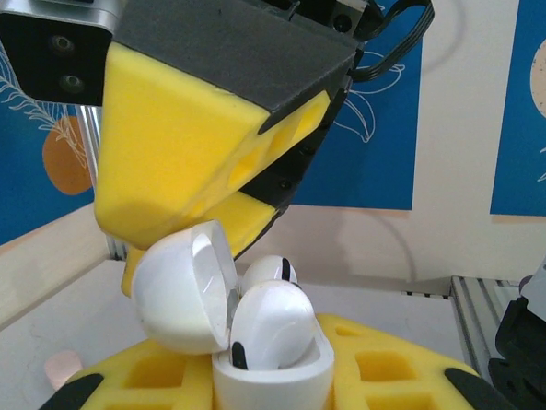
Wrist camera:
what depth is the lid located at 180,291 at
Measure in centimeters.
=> 5.6
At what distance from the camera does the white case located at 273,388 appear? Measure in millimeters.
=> 52
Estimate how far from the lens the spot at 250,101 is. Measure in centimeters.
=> 7.0
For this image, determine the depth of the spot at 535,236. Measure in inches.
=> 23.8
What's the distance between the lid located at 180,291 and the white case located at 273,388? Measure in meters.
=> 0.020
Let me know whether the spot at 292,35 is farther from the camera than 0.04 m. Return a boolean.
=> True
